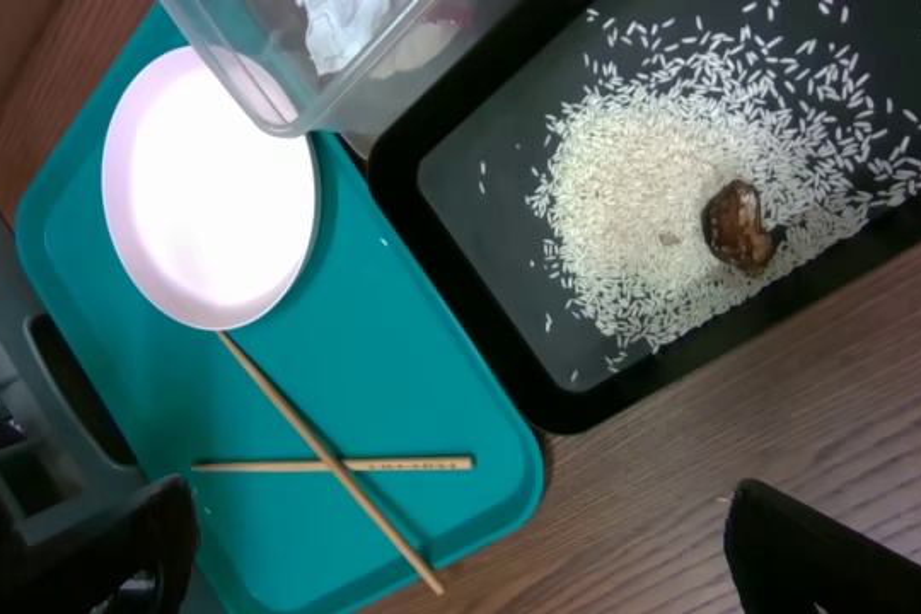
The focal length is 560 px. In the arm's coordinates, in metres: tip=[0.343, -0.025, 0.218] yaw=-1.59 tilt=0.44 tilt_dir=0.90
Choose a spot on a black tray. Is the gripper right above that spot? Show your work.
Black tray: at (563, 410)
Where the gripper would land: (604, 306)
Error right in the picture ≈ -0.018 m
Error up in the picture ≈ -0.059 m
Picture right, in the arm's axes = (cos(yaw), sin(yaw)) = (cos(-1.59), sin(-1.59)) = (-0.019, -1.000)
Picture up, in the arm's axes = (-sin(yaw), cos(yaw)) = (1.000, -0.019)
Move = error right × picture right + error up × picture up = -0.018 × (-0.019, -1.000) + (-0.059) × (1.000, -0.019) = (-0.059, 0.019) m
Goal = tip + move = (0.343, -0.025) + (-0.059, 0.019) = (0.284, -0.006) m
Distance to move = √((-0.059)² + 0.019²) = 0.062 m
Lined up (within 0.02 m)? 0.062 ≥ 0.02, so no
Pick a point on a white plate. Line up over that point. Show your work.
White plate: at (208, 181)
Where the gripper would land: (604, 306)
Error right in the picture ≈ -0.272 m
Error up in the picture ≈ 0.069 m
Picture right, in the arm's axes = (cos(yaw), sin(yaw)) = (cos(-1.59), sin(-1.59)) = (-0.019, -1.000)
Picture up, in the arm's axes = (-sin(yaw), cos(yaw)) = (1.000, -0.019)
Move = error right × picture right + error up × picture up = -0.272 × (-0.019, -1.000) + 0.069 × (1.000, -0.019) = (0.074, 0.271) m
Goal = tip + move = (0.343, -0.025) + (0.074, 0.271) = (0.417, 0.246) m
Distance to move = √(0.074² + 0.271²) = 0.281 m
Lined up before moving (within 0.02 m)? 0.281 ≥ 0.02, so no
